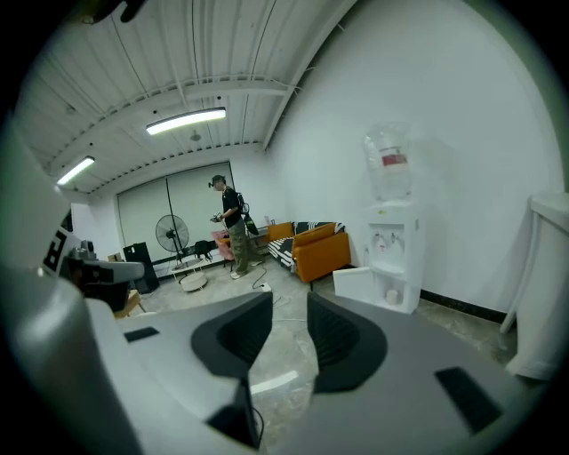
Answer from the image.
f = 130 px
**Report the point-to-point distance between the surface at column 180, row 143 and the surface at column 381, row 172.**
around 3.7 m

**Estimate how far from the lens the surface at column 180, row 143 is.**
around 2.2 m

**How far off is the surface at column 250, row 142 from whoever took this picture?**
around 3.2 m

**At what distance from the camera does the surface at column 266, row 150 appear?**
around 3.4 m

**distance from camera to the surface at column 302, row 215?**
around 2.5 m

